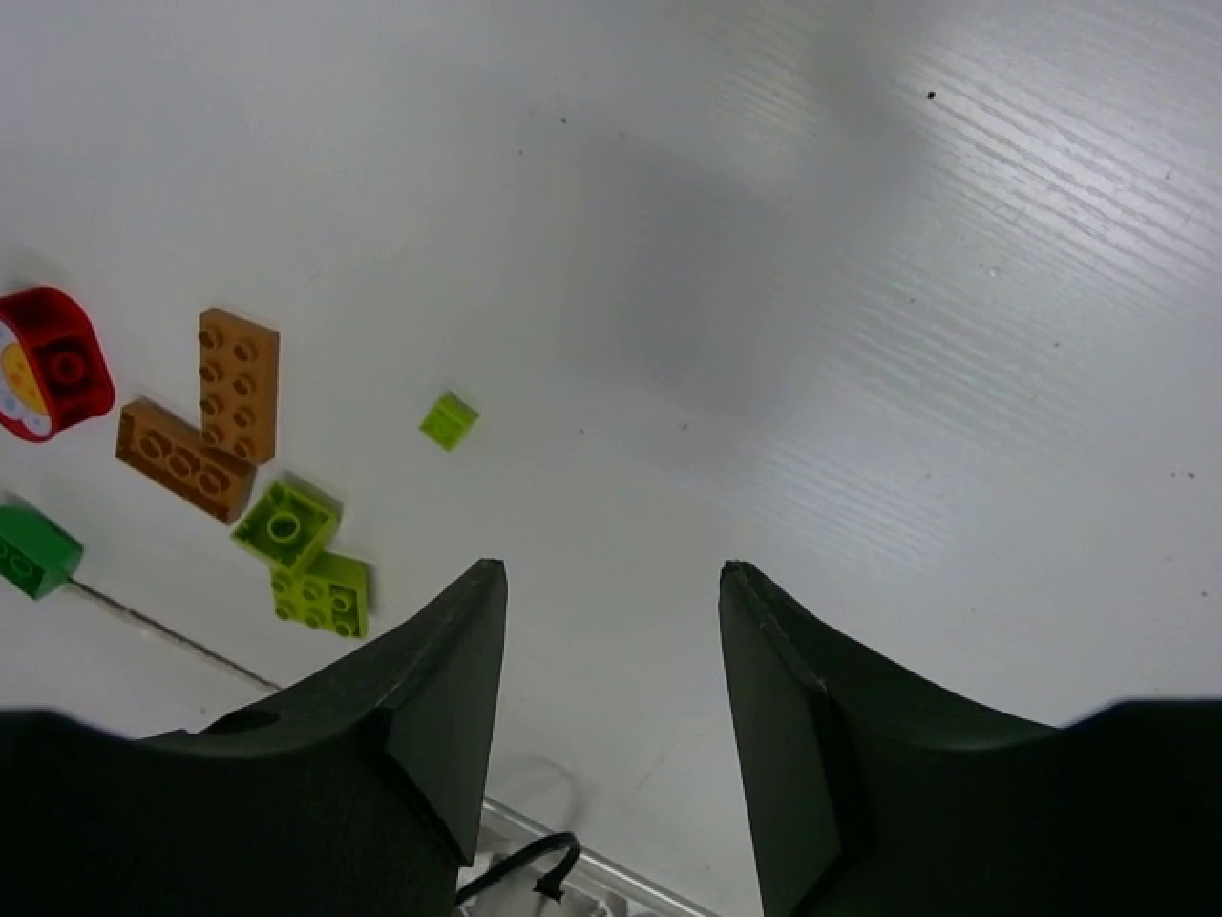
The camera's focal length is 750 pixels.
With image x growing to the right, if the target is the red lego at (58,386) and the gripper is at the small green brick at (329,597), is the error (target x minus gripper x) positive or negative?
negative
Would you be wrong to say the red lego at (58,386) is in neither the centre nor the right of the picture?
no
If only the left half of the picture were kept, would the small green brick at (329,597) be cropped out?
no
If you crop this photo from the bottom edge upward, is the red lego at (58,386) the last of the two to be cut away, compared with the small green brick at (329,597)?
yes
